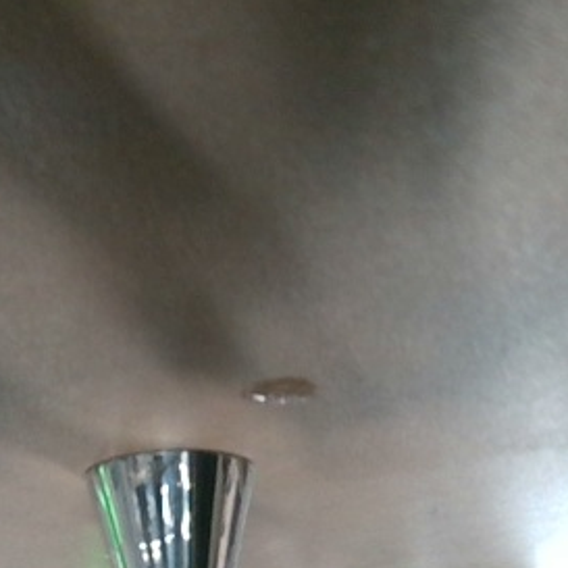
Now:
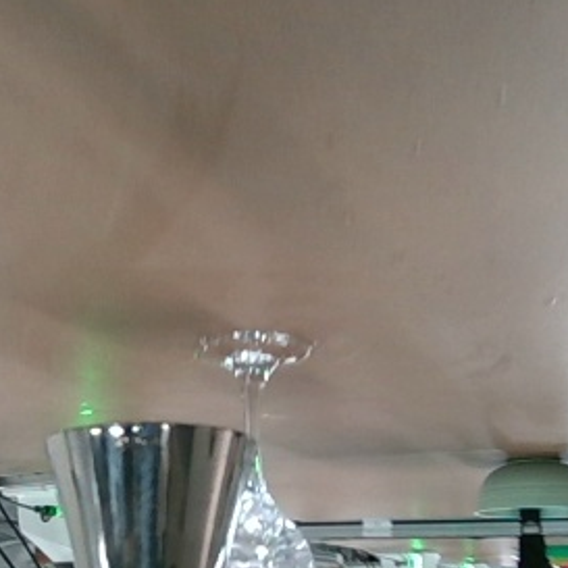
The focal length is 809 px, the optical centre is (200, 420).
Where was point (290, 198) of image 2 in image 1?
out of view
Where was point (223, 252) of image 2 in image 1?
out of view
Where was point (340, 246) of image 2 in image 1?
out of view
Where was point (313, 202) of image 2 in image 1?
out of view
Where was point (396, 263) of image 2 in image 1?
out of view
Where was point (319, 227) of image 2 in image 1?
out of view
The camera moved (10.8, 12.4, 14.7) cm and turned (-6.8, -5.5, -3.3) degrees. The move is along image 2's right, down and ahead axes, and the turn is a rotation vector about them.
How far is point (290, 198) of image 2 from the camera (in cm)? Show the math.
In image 1: out of view, so can't triangulate
Estimated depth ≈ 29.8 cm
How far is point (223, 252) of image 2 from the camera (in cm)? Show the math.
In image 1: out of view, so can't triangulate
Estimated depth ≈ 34.7 cm
